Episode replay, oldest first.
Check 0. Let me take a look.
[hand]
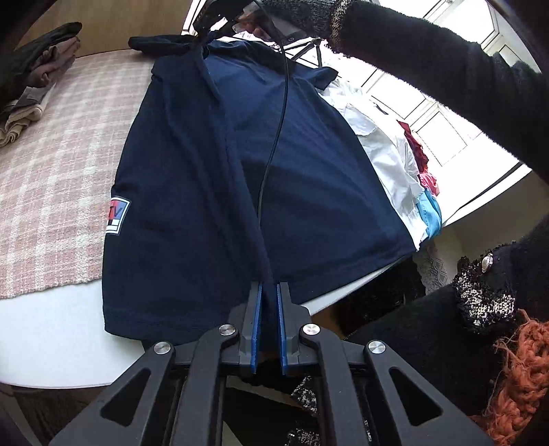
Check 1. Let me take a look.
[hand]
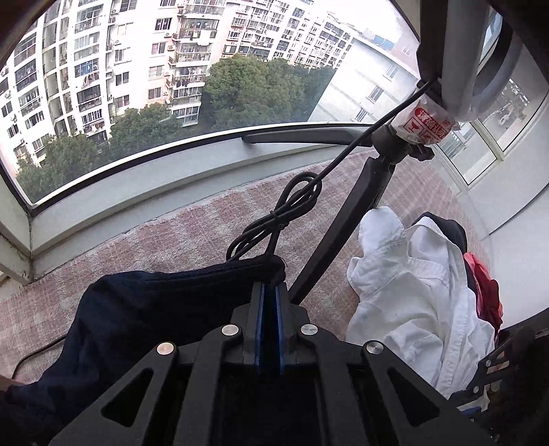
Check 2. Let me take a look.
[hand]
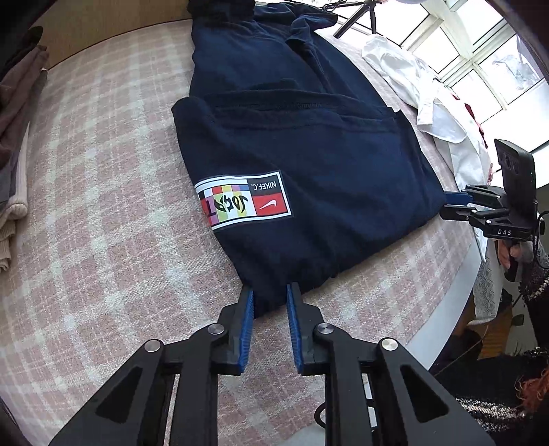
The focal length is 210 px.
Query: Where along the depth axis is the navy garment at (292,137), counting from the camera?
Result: 17.3 cm
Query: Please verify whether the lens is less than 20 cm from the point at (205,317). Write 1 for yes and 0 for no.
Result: 1
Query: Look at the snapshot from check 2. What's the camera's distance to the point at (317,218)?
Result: 14.7 cm
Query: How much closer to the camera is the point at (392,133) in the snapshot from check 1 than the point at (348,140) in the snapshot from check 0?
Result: 20.6 cm
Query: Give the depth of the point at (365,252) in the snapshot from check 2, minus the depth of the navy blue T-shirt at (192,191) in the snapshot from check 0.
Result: -2.6 cm
